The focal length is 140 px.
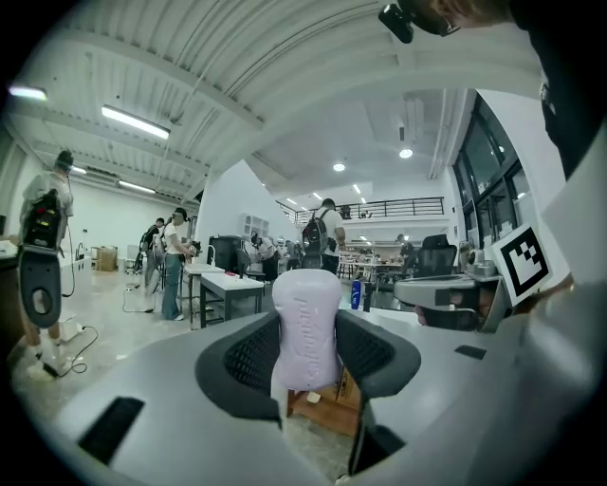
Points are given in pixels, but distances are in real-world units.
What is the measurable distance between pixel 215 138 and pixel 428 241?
338.7 centimetres

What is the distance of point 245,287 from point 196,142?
2.530 meters

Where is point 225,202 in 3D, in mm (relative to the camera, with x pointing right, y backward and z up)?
(-1858, -3081, 933)

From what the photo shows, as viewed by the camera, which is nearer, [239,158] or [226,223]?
[239,158]

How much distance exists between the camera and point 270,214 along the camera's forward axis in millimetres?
4577

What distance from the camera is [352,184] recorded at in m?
6.980

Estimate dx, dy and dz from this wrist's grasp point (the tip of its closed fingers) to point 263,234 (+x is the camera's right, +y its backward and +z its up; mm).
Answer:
(-1223, -4075, 265)

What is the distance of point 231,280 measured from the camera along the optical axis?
4.357ft

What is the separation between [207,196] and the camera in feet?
7.722

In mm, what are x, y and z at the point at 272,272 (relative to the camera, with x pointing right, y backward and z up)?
(-807, -3615, -802)

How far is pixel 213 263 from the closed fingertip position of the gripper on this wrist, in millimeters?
2198

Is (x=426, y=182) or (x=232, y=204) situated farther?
(x=426, y=182)

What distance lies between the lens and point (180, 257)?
156.9cm

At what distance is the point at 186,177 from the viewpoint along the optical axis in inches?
110.29

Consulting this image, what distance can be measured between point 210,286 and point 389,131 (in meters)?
6.110

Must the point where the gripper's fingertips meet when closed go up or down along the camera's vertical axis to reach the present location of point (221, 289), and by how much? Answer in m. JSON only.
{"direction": "down", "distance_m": 0.340}

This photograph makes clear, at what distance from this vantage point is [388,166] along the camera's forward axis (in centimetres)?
530.7

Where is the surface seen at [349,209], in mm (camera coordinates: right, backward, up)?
(2214, -6676, 1590)

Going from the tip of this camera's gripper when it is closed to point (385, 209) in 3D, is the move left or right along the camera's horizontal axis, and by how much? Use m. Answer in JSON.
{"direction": "right", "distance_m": 3.658}

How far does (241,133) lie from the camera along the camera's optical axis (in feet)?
5.706

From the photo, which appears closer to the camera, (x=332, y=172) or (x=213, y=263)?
(x=213, y=263)

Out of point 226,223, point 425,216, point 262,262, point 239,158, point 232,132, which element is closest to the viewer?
point 232,132

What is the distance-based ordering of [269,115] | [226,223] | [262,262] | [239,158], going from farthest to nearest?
[262,262], [226,223], [239,158], [269,115]

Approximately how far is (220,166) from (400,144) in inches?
227.88

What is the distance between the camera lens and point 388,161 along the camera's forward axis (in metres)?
5.066

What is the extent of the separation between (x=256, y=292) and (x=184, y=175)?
3.577m

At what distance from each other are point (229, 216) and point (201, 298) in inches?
91.53
